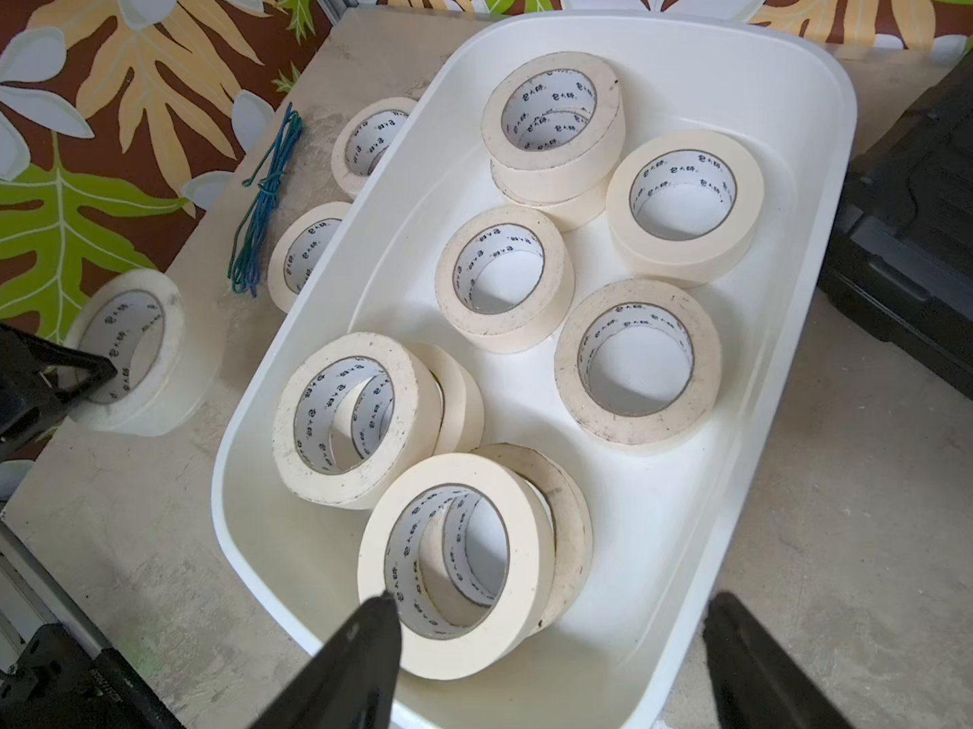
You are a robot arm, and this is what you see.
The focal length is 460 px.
The horizontal and vertical correction to target the top cream-beige masking tape roll at (555, 114) is 0.6 cm to the right and 8.9 cm up.
For the fingertips to be even with the top cream-beige masking tape roll at (555, 114), the arm must advance 40.6 cm.
